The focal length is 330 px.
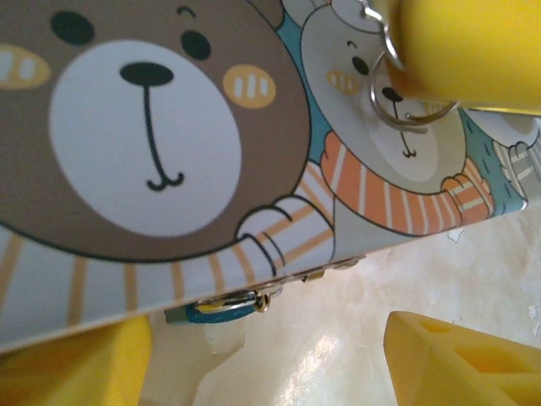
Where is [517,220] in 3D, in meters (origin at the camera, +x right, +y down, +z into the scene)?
(0.168, 0.010, 0.218)

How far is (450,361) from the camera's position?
2.51 inches

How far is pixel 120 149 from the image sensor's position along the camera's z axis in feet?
0.121

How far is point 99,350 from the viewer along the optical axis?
6.8 centimetres

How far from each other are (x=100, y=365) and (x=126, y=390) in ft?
0.058

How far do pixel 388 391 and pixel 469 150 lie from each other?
0.345 feet

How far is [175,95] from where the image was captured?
0.042m

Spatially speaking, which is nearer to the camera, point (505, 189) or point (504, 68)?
point (504, 68)

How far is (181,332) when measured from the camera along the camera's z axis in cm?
10.3

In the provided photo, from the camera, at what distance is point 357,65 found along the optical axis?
6.1 centimetres

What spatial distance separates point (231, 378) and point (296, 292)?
3.8 cm

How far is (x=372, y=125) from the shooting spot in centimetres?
5.9

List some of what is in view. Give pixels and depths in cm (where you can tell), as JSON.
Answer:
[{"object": "padlock", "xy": [213, 308]}, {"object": "bear-print box", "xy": [152, 144], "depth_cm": 3.9}]

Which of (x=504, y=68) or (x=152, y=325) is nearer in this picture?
(x=504, y=68)

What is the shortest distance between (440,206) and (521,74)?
26mm

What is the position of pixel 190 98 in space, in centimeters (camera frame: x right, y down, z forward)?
(-0.9, -1.4, 4.2)

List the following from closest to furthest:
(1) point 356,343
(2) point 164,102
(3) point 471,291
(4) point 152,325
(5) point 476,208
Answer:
(2) point 164,102, (5) point 476,208, (4) point 152,325, (1) point 356,343, (3) point 471,291

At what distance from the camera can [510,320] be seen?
0.599ft
